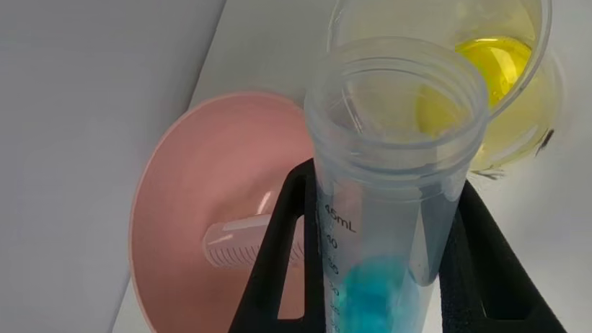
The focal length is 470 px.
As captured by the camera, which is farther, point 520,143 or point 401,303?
point 520,143

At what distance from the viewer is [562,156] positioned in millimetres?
230

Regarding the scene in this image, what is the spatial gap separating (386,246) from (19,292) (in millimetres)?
299

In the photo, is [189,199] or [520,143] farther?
[189,199]

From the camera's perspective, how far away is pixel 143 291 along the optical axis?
26.9 centimetres

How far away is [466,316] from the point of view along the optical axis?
78mm

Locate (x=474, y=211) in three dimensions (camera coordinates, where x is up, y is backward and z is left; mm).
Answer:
(-10, -99, -40)

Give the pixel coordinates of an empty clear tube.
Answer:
(239, 240)

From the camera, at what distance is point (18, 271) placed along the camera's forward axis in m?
0.306

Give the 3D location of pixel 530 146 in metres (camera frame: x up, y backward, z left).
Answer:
(0.011, -0.236, -0.124)

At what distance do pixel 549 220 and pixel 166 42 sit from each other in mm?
270

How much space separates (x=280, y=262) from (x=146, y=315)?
195 mm

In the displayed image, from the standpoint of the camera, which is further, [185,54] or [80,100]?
[185,54]

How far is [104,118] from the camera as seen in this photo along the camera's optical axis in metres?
0.318

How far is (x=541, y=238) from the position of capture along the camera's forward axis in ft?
0.757

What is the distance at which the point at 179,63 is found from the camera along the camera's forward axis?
0.351m

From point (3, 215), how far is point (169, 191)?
9.8 cm

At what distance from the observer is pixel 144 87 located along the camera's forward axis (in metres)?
0.335
